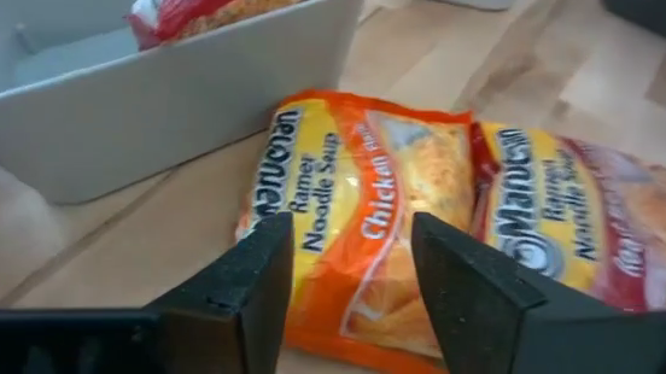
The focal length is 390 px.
- Is the orange packet close enough for the gripper's fingertips, given they can travel 10 cm at most?
[A] Yes [B] No
- [A]
- Given that the grey tub at column 159, row 85 won't move, must the orange packet go left or right to reach it?
[A] left [B] right
- [A]
- Is advancing the gripper 10 cm enough to take its fingertips past the grey tub at column 159, row 85?
[A] No [B] Yes
- [B]
- Up or down in the image: which way must the orange packet move to reach the grey tub at column 159, row 85?
[A] up [B] down
- [A]
